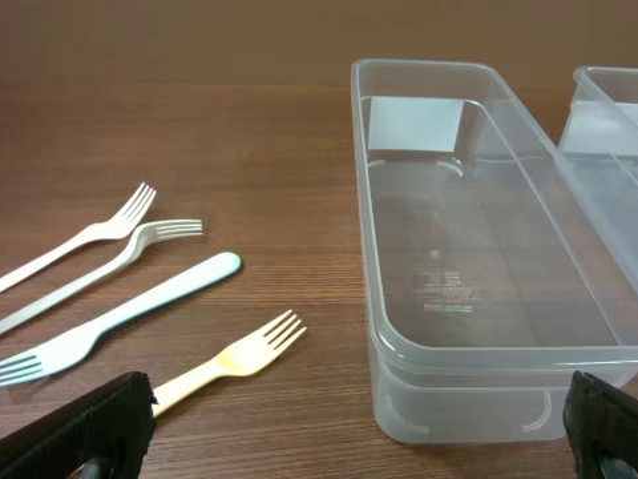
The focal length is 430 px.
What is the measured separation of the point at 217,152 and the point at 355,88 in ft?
0.581

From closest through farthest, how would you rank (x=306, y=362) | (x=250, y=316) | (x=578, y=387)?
(x=578, y=387) → (x=306, y=362) → (x=250, y=316)

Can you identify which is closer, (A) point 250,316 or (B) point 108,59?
(A) point 250,316

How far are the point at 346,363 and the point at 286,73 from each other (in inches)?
17.15

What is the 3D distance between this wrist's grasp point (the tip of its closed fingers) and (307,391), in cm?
16.8

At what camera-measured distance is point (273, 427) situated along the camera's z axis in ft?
0.781

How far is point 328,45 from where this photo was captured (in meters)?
0.554

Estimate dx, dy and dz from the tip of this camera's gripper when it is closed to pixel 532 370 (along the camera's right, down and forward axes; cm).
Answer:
(7.7, 1.9, 7.0)

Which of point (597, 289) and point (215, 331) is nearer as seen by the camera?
point (597, 289)

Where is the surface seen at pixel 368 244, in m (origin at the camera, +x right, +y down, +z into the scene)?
(0.024, 0.002, 0.207)

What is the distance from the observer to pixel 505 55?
55.4 cm

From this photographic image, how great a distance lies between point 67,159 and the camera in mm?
445

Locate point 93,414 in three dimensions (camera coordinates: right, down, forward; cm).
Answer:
(-3.9, 3.1, 7.9)

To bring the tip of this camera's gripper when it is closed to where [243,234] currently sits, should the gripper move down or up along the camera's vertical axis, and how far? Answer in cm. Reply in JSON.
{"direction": "up", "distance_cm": 3.8}

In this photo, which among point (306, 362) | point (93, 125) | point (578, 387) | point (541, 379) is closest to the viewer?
point (578, 387)

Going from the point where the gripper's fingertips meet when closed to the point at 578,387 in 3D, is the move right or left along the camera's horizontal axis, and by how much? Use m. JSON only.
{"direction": "right", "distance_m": 0.045}

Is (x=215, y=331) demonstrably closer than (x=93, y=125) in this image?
Yes

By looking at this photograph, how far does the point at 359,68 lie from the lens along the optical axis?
37.3 cm

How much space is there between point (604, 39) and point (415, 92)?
344mm

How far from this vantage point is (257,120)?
1.669ft

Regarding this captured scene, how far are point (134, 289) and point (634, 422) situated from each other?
1.011ft

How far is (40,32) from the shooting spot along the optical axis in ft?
1.813

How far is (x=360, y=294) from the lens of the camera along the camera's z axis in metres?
0.308

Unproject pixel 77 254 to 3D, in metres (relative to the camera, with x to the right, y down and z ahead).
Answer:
(-0.180, 0.012, 0.343)

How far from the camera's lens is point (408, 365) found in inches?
6.73

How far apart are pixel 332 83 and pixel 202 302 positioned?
15.46 inches

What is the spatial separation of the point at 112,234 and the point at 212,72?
1.029ft
